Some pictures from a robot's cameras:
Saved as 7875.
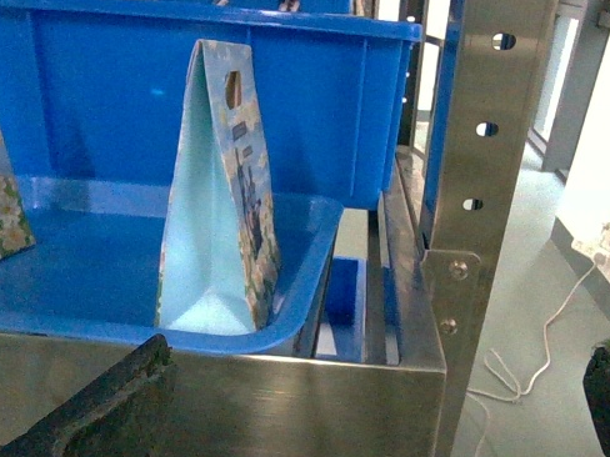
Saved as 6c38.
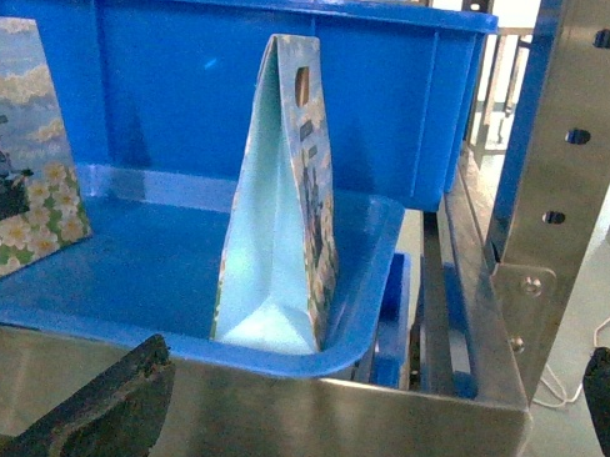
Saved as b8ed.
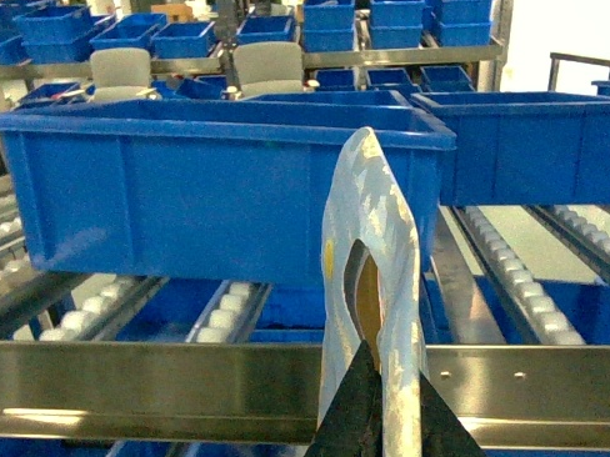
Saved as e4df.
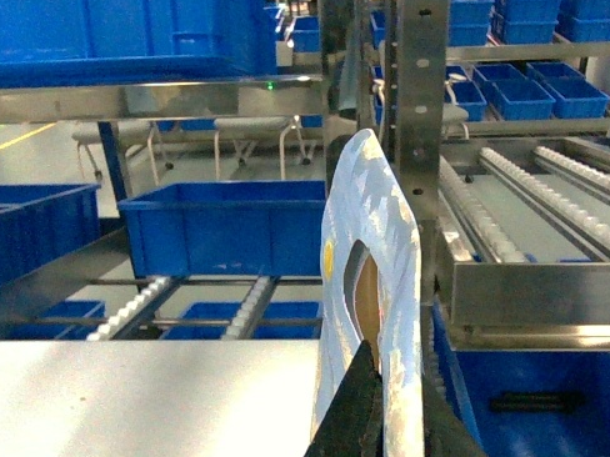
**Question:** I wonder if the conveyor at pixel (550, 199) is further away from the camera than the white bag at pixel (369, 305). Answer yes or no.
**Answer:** yes

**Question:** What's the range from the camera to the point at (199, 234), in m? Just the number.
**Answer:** 1.104

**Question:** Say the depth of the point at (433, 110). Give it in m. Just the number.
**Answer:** 0.554

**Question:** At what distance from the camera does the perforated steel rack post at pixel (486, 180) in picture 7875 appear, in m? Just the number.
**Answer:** 0.302

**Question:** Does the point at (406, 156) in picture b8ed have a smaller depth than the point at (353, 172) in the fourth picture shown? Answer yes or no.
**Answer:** no

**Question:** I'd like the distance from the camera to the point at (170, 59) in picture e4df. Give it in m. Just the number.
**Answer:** 0.519

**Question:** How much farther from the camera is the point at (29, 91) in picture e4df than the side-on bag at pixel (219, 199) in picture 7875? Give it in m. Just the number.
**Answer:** 0.283

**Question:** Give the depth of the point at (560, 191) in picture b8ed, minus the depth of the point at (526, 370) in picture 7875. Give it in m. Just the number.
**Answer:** -0.566

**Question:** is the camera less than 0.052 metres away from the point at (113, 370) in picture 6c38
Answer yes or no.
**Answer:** no

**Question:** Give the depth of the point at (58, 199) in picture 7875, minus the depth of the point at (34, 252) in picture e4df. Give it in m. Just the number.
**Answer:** -0.691

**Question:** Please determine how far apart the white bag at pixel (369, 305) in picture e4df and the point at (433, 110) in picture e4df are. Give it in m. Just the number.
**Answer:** 0.478

